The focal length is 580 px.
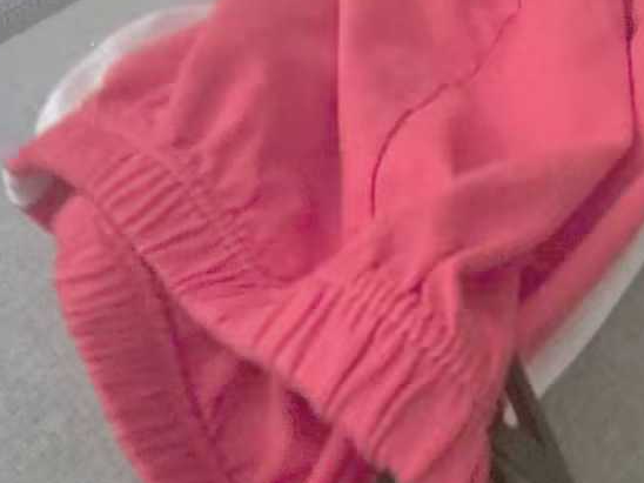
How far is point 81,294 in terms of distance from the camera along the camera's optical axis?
5.02 inches

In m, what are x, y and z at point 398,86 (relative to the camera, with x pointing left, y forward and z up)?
(-0.020, 0.151, 0.039)

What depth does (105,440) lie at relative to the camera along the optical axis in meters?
0.148

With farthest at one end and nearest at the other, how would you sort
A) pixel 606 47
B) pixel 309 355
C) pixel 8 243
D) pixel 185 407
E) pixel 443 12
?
1. pixel 8 243
2. pixel 443 12
3. pixel 606 47
4. pixel 185 407
5. pixel 309 355

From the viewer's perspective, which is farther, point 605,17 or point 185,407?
point 605,17

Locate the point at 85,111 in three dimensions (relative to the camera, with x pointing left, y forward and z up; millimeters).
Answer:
(53, 153, 30)

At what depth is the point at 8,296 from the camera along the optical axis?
191 millimetres

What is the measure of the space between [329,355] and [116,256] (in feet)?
0.201

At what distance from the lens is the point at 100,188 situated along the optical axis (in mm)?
132

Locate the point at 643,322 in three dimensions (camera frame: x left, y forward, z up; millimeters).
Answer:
(-78, 127, -19)

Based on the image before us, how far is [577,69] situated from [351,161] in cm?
6.7

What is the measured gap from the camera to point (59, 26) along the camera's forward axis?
1.098 feet

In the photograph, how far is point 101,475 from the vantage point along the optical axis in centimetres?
14.2

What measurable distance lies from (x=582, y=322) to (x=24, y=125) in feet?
0.747

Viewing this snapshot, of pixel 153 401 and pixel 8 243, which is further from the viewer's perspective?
pixel 8 243

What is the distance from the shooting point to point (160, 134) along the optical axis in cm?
13.8

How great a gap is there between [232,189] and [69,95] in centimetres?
7.4

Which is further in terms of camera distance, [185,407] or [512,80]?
[512,80]

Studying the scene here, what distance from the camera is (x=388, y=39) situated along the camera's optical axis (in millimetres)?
165

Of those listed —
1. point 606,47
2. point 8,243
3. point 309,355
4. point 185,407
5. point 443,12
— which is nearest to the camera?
point 309,355

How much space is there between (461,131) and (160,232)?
0.227 feet

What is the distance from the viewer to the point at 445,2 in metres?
0.182

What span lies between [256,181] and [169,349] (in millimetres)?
39
